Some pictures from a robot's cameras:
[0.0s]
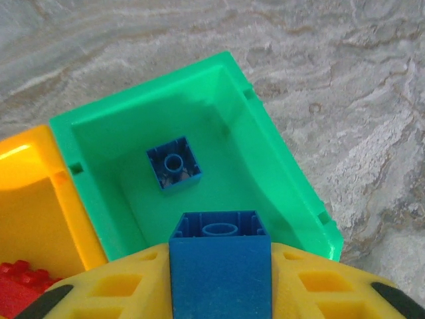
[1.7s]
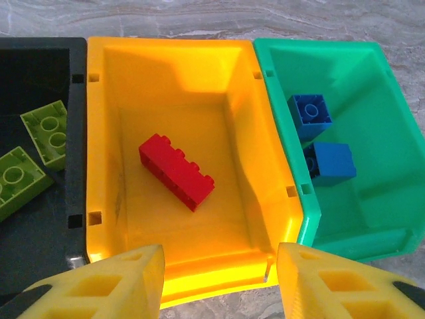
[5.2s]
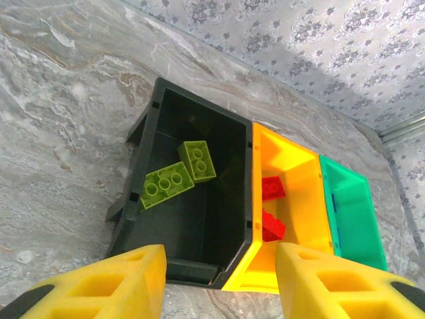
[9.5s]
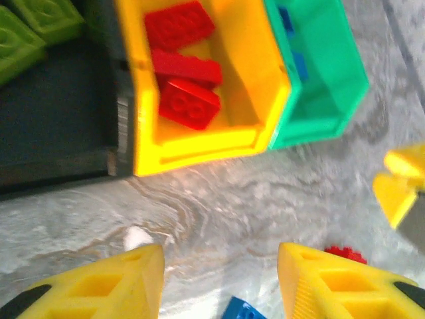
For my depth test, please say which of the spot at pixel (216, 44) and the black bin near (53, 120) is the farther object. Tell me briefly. It's the spot at pixel (216, 44).
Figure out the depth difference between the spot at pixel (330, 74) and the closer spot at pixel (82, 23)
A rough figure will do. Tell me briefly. Around 4 in, I think.
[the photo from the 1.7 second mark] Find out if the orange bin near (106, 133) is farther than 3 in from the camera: yes
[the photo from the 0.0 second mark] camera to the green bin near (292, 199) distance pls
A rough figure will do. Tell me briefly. Close to 7 in.
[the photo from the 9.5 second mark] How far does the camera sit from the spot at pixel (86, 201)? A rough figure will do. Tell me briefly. 8 in, roughly.
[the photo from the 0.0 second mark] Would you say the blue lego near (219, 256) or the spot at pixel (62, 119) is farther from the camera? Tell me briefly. The spot at pixel (62, 119) sits farther back.
